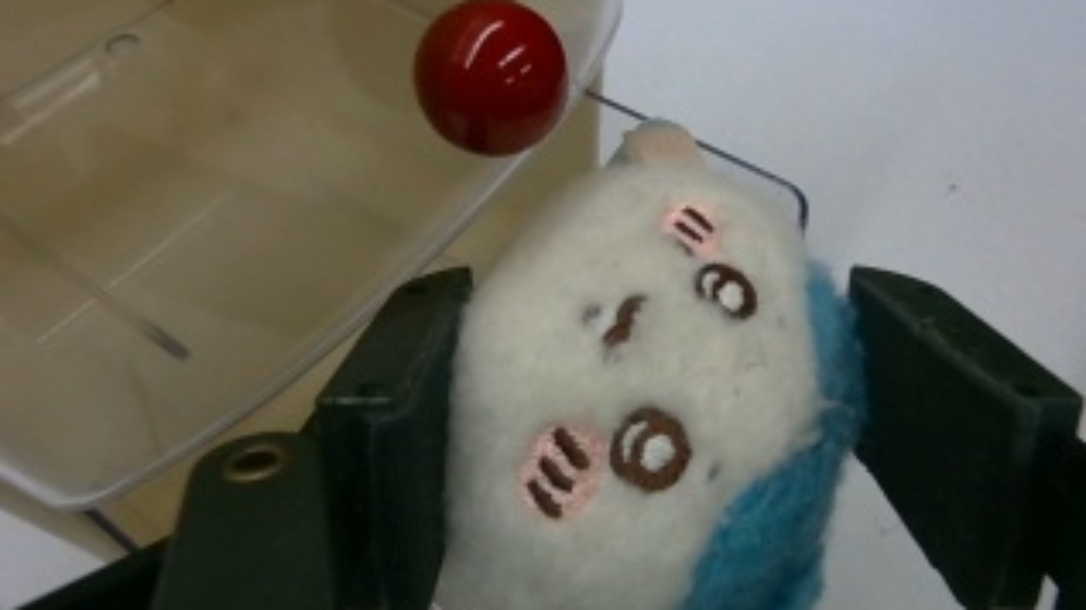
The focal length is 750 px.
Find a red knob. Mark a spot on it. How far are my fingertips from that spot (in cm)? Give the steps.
Where the fingertips would meet: at (663, 320), depth ≈ 11.4 cm
Red knob: at (495, 73), depth ≈ 7.8 cm
Forward = object depth - fingertip depth = 7.8 - 11.4 = -3.6 cm
Right of the fingertips ≈ -2.1 cm
Down from the fingertips ≈ -2.8 cm
Distance = sqrt(forward^2 + right^2 + down^2) = sqrt((-3.6)^2 + (-2.1)^2 + (-2.8)^2) = 5.0 cm
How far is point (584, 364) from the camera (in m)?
0.081
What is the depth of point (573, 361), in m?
0.082
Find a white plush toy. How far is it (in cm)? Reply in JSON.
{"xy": [645, 426], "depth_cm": 7.9}
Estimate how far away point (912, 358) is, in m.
0.082
